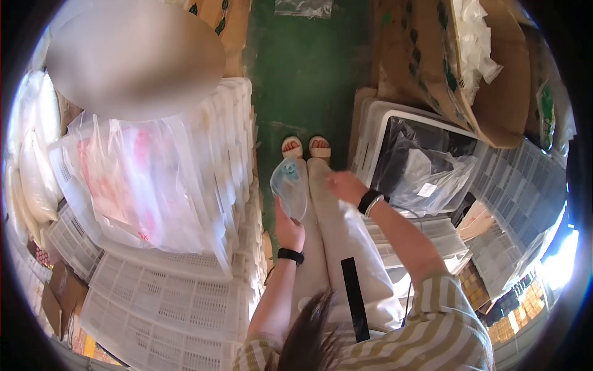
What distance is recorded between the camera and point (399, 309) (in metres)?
0.333

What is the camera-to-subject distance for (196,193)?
24.2 centimetres

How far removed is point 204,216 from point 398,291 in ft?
1.842

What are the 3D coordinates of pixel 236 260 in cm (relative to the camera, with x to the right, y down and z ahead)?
(-16.1, 22.4, 50.4)

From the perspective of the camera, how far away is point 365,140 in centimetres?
62.4

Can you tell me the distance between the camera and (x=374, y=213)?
360 mm

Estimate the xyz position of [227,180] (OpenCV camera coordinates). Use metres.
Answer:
(-0.140, -0.007, 0.393)

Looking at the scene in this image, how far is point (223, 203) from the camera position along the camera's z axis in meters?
0.394

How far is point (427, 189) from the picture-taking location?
46.9 centimetres

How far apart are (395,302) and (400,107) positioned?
0.569 metres

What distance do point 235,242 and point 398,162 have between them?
48.3 centimetres

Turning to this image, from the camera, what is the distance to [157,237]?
0.246 m

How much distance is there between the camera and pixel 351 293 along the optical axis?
13.67 inches

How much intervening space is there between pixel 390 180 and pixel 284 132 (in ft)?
1.759

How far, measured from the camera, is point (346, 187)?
1.365ft

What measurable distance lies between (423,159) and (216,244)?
0.527 m

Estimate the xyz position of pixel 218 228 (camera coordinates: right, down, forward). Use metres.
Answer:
(-0.137, 0.084, 0.328)

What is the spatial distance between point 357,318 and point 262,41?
95.7cm
